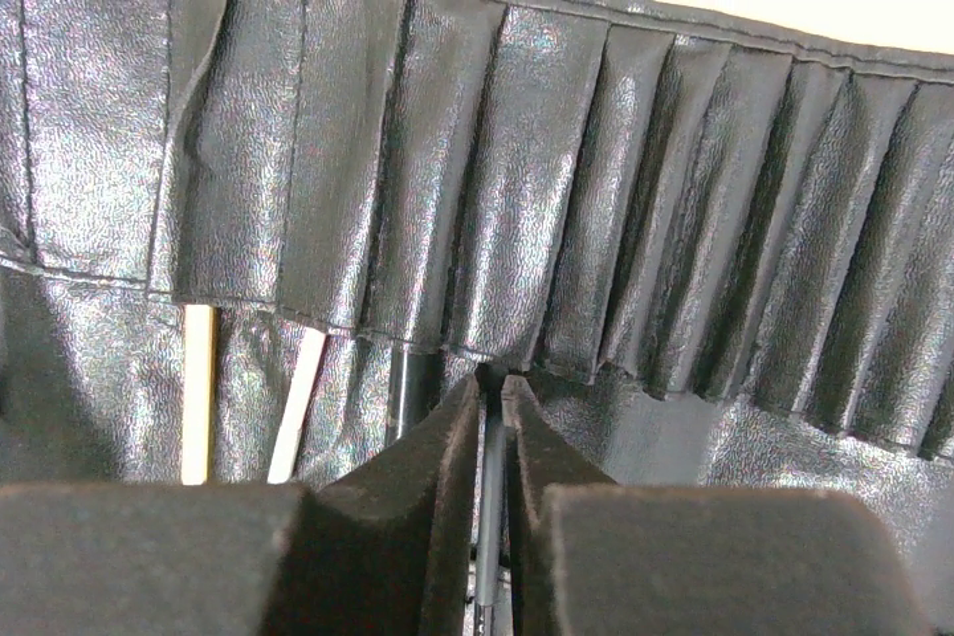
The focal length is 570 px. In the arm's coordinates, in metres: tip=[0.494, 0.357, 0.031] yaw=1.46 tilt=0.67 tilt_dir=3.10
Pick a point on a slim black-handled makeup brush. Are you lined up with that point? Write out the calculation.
Slim black-handled makeup brush: pixel (490, 530)
Going straight down, the gripper lands at: (494, 389)
Error right in the image ≈ -0.001 m
Error up in the image ≈ -0.042 m
Image right, in the arm's axes = (cos(yaw), sin(yaw)) = (cos(1.46), sin(1.46)) = (0.111, 0.994)
Image up, in the arm's axes = (-sin(yaw), cos(yaw)) = (-0.994, 0.111)
Move = error right × image right + error up × image up = -0.001 × (0.111, 0.994) + (-0.042) × (-0.994, 0.111) = (0.042, -0.006) m
New position = tip + move = (0.494, 0.357) + (0.042, -0.006) = (0.536, 0.351) m
Length of the move = √(0.042² + (-0.006)²) = 0.042 m
Lined up (within 0.02 m)? 0.042 ≥ 0.02, so no
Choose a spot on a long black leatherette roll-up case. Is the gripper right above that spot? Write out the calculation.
Long black leatherette roll-up case: pixel (704, 199)
Going straight down, the gripper lands at: (494, 389)
Error right in the image ≈ 0.050 m
Error up in the image ≈ 0.050 m
Image right, in the arm's axes = (cos(yaw), sin(yaw)) = (cos(1.46), sin(1.46)) = (0.111, 0.994)
Image up, in the arm's axes = (-sin(yaw), cos(yaw)) = (-0.994, 0.111)
Move = error right × image right + error up × image up = 0.050 × (0.111, 0.994) + 0.050 × (-0.994, 0.111) = (-0.044, 0.055) m
New position = tip + move = (0.494, 0.357) + (-0.044, 0.055) = (0.450, 0.412) m
Length of the move = √((-0.044)² + 0.055²) = 0.070 m
Lined up (within 0.02 m)? 0.070 ≥ 0.02, so no
